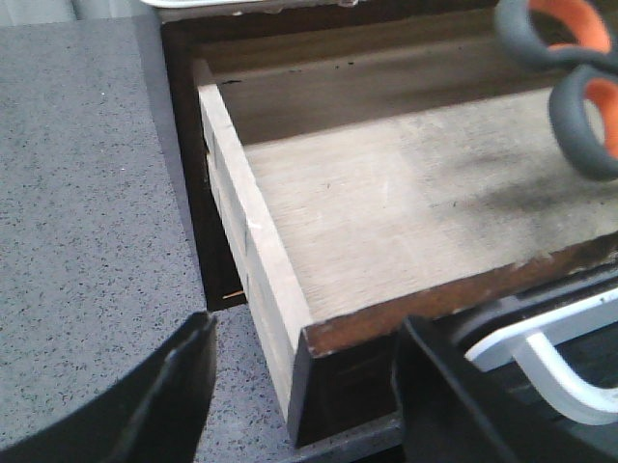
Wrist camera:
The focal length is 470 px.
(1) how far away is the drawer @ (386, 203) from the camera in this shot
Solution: 26.0 cm.
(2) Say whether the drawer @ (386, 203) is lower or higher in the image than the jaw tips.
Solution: Higher.
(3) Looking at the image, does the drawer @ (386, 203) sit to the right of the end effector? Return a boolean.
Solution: True
